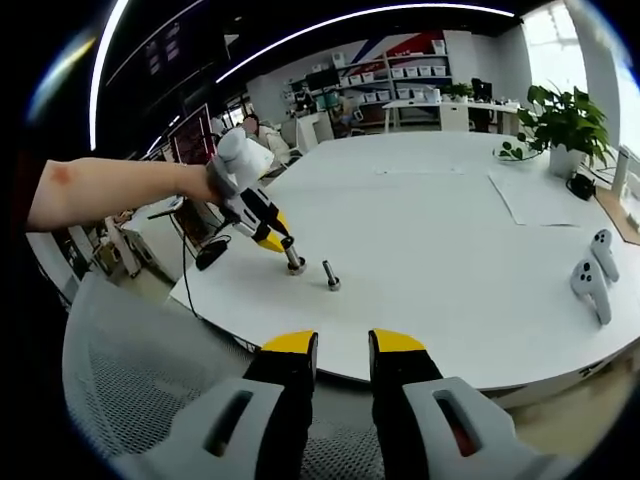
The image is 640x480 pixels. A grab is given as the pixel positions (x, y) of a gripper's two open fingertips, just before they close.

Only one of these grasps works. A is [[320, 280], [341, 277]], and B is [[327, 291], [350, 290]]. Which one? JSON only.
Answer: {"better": "A", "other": "misses"}

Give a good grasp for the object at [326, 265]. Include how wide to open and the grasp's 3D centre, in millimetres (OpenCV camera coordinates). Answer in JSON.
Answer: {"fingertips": [[321, 278], [341, 276]], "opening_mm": 35, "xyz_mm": [-6, 61, 339]}

